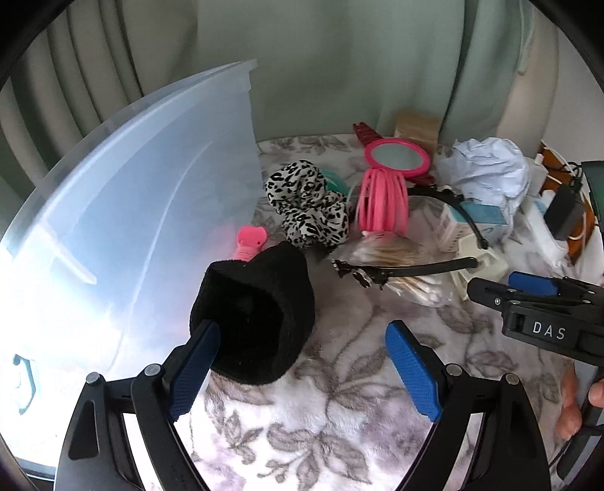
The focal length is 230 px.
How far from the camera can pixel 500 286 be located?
0.387 ft

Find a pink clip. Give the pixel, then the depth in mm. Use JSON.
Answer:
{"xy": [251, 242], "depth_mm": 196}

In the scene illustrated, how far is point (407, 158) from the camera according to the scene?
8.26 inches

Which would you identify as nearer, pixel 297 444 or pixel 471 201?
pixel 297 444

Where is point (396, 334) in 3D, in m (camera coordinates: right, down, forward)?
(0.044, 0.035, 0.098)

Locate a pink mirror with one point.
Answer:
(396, 157)

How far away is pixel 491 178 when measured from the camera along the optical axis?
0.576 ft

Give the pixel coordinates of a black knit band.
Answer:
(257, 314)

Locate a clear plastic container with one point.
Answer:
(125, 212)

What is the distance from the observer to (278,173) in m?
0.189

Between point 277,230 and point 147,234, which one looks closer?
point 147,234

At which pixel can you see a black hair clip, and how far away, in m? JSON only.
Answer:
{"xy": [408, 268], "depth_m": 0.142}

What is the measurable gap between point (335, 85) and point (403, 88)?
3.89 inches

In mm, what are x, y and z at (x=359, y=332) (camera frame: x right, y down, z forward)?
(45, 57, 169)

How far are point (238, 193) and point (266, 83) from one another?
0.649ft

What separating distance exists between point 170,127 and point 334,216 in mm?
138

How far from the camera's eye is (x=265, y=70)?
0.795 feet

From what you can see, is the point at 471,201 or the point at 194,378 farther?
the point at 471,201

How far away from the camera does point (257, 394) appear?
149mm

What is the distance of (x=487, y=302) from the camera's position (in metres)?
0.127

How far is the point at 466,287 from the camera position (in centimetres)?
17.6

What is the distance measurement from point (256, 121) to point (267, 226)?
0.673 feet

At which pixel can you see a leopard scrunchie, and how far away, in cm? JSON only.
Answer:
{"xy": [306, 204], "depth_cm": 20.0}
